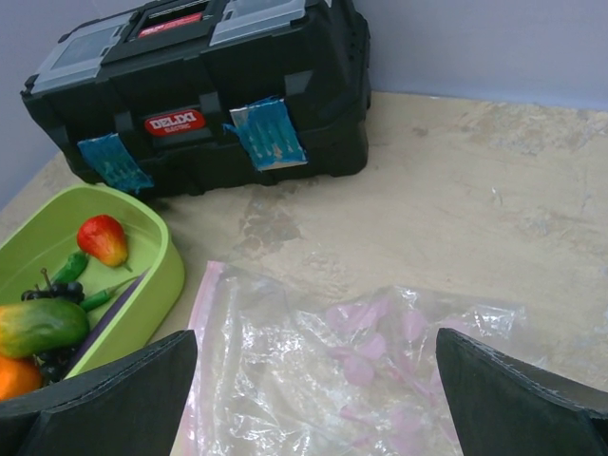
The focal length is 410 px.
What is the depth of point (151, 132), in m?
0.498
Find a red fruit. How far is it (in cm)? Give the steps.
Position in the image: (101, 233)
Edges: (82, 224), (128, 253)
Size in the image = √((128 - 82)² + (253 - 224)²) = 54 px
Physical size ≈ 7.1 cm
Distance = focal length · physical size / size in the image = 410 · 7.1 / 54 = 53.9 cm
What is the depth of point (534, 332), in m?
0.365
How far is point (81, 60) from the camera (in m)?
0.504
